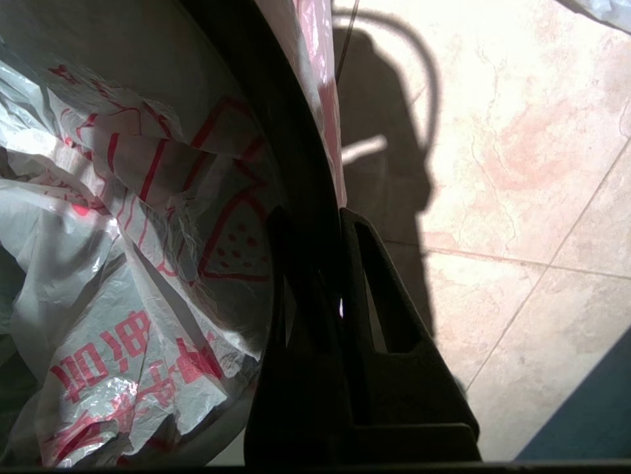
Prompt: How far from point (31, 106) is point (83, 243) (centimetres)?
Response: 6.7 cm

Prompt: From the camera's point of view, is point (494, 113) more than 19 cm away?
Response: Yes

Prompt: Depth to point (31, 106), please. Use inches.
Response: 7.2 in

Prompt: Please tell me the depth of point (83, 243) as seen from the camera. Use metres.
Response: 0.184 m

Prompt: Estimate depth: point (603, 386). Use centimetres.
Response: 65.4 cm

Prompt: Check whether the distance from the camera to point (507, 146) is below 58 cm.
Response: Yes

